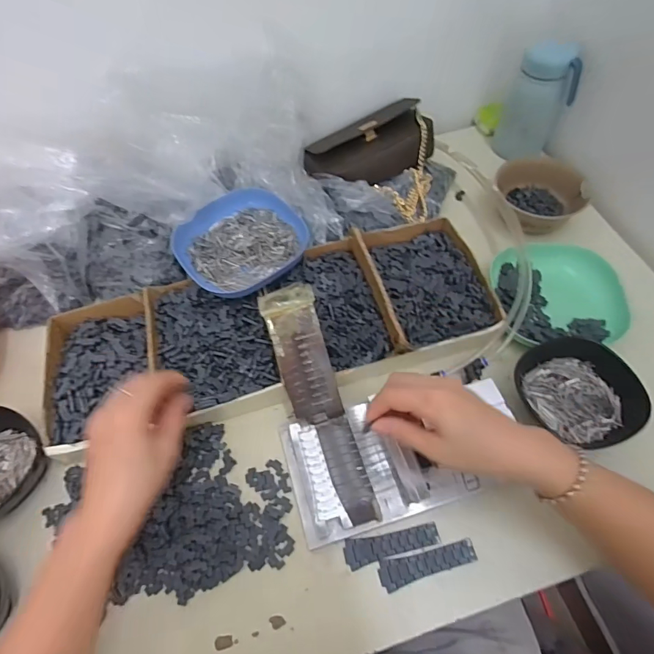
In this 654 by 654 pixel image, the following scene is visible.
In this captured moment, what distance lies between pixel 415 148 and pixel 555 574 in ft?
1.61

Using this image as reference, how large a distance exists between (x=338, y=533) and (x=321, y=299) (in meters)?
0.24

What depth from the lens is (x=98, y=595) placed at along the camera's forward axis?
0.29m

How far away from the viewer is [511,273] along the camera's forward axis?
511 mm

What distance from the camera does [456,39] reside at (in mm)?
690

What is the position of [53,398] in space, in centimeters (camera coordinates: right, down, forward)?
(-28.1, 7.4, 43.6)

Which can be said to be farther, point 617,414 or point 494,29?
point 494,29

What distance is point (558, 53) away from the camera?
51.6 centimetres

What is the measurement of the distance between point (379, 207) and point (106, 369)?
38.0cm

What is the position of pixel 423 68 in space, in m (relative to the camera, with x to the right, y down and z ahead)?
(0.168, -0.450, 0.738)

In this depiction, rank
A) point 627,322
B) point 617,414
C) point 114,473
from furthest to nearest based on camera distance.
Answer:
point 627,322 > point 617,414 > point 114,473

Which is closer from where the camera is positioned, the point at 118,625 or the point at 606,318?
the point at 118,625

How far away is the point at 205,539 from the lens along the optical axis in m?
0.38

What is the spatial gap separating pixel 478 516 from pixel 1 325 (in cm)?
58.5

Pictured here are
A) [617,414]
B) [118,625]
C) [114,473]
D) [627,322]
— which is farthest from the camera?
[627,322]

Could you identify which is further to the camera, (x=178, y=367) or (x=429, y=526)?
(x=178, y=367)

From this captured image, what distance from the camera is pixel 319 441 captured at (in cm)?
41.8

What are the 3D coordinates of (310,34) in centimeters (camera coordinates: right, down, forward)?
(-3.2, -56.0, 81.3)

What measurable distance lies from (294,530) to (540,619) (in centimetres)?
78.3

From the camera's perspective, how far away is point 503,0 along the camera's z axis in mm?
623

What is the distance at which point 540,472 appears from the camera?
0.30 metres

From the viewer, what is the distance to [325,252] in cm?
51.8

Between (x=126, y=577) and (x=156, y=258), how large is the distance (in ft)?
1.08
